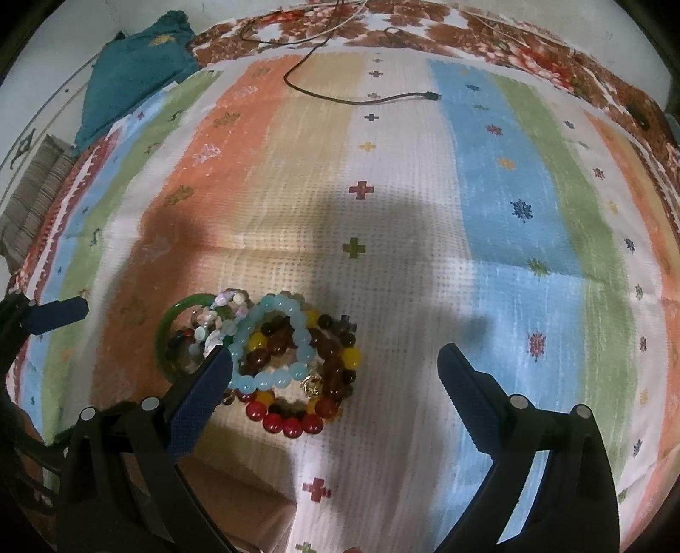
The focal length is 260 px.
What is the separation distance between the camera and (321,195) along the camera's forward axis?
0.688 ft

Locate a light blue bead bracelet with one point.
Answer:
(259, 381)

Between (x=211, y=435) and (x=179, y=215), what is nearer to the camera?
(x=211, y=435)

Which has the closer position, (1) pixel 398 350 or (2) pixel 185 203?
(1) pixel 398 350

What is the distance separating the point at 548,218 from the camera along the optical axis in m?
0.179

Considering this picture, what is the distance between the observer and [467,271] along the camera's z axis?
167 millimetres

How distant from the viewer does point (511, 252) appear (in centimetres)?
16.9

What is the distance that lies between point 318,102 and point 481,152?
198 millimetres

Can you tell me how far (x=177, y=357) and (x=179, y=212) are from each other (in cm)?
14.3

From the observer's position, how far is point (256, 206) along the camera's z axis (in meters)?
0.215

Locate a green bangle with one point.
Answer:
(164, 336)

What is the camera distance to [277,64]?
332 mm

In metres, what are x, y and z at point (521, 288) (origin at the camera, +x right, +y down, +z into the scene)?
(0.133, 0.007, 0.158)

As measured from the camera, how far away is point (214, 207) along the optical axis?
8.66 inches

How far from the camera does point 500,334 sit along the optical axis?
0.151 meters

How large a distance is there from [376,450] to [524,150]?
322mm

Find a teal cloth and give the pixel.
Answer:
(132,72)

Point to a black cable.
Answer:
(361, 103)

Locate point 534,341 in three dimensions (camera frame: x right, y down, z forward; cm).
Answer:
(14.0, 4.5, 14.5)

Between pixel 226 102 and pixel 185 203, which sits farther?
pixel 226 102

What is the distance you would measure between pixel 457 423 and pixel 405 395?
0.135 ft
